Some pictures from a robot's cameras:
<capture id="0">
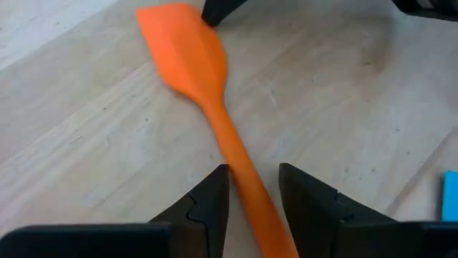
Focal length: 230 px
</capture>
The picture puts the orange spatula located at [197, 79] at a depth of 120 millimeters.
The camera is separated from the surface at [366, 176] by 112 millimeters.
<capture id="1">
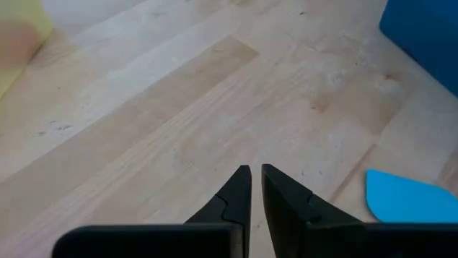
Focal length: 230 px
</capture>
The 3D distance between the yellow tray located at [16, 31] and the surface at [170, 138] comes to 207 millimeters.
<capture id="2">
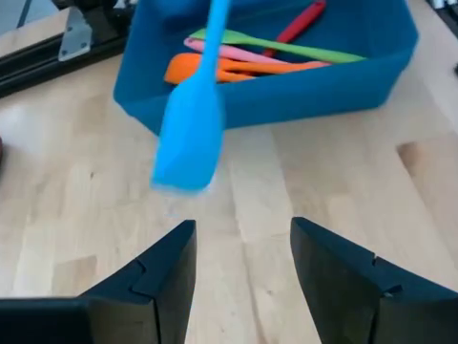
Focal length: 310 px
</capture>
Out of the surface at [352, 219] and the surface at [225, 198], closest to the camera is the surface at [352, 219].
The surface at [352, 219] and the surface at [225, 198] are 105 millimeters apart.
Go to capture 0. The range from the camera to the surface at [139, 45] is 129 millimeters.
